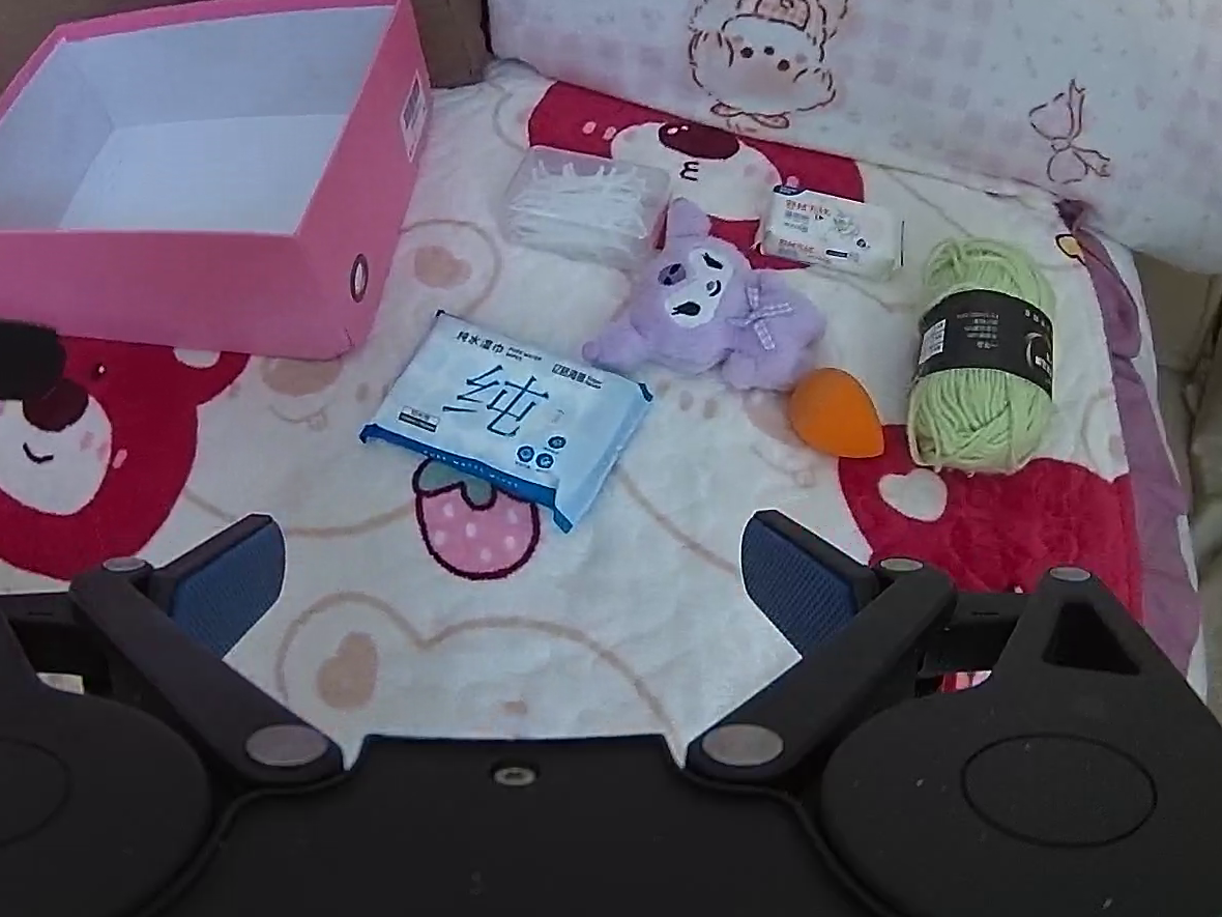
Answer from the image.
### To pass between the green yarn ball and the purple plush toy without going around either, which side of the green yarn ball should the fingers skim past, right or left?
left

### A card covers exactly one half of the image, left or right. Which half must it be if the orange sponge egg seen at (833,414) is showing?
left

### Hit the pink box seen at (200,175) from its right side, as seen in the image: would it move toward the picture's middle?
no

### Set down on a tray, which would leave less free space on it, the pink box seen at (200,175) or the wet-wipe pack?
the pink box

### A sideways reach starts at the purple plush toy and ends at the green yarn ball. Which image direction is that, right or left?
right

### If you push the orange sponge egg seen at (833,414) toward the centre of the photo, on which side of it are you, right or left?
right

